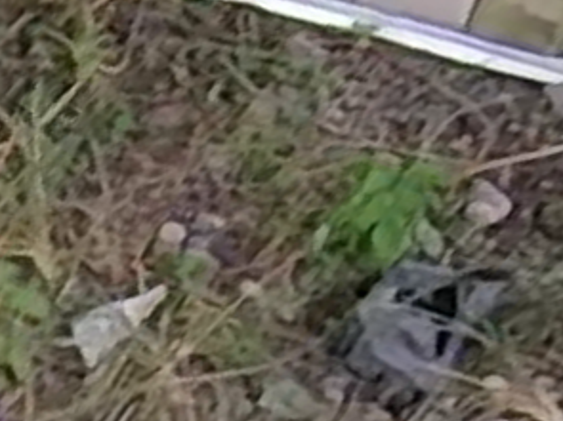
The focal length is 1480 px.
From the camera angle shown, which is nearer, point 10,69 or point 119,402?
point 119,402

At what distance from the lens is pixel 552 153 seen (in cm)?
127.0

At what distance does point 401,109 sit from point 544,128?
120 millimetres

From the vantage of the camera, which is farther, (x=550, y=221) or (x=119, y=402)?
(x=550, y=221)

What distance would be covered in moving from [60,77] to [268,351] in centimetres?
30.5

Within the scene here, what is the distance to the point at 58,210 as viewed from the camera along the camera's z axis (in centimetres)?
116.4

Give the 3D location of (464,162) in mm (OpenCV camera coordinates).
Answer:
(149, -39, 1246)

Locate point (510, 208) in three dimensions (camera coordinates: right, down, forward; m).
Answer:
(0.181, -0.001, 1.213)

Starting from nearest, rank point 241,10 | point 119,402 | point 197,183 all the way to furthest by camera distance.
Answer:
point 119,402 < point 197,183 < point 241,10

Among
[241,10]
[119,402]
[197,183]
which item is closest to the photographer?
[119,402]

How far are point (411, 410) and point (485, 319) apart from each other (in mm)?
84

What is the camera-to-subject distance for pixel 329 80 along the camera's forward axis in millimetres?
1313

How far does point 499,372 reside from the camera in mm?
1086

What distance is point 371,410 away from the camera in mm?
1080

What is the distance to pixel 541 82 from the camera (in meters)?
1.340

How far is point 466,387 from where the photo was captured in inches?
42.59

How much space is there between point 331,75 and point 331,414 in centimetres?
36.1

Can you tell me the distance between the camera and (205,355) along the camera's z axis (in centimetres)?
109.4

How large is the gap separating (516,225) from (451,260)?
0.267 feet

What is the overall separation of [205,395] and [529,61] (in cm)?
46.5

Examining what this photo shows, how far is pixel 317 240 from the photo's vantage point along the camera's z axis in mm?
1142

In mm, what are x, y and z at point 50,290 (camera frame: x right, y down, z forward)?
(-176, 61, 1123)

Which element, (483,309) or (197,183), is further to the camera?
(197,183)
